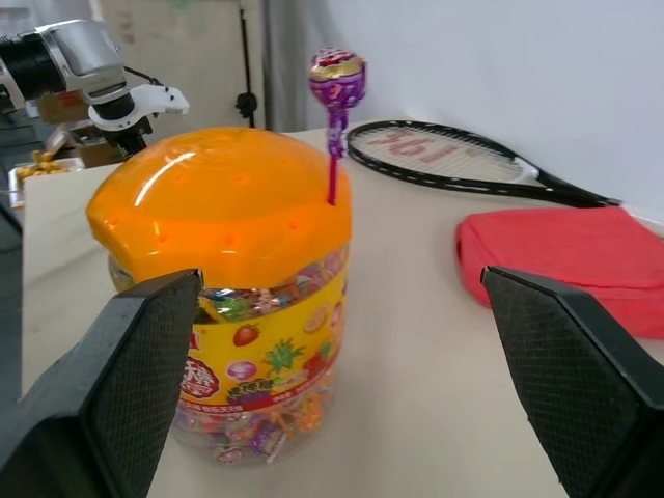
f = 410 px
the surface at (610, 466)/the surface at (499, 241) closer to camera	the surface at (610, 466)
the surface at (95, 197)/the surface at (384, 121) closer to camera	the surface at (95, 197)
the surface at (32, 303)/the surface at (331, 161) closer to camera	the surface at (331, 161)
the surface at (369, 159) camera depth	701mm
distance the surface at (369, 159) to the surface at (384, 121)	205mm
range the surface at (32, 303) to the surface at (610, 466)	486mm
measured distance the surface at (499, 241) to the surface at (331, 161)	321mm
